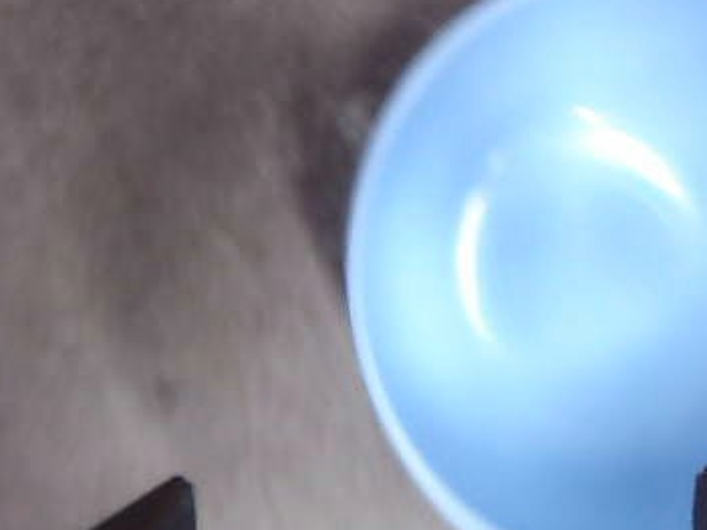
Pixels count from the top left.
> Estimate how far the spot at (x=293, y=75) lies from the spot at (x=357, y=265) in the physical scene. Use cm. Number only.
7.8
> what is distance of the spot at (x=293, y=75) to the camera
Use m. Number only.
0.247
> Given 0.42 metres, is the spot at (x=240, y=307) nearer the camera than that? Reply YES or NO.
YES
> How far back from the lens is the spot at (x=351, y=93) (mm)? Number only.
248
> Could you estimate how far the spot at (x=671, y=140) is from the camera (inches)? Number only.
9.2
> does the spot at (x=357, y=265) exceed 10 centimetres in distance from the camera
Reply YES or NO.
YES
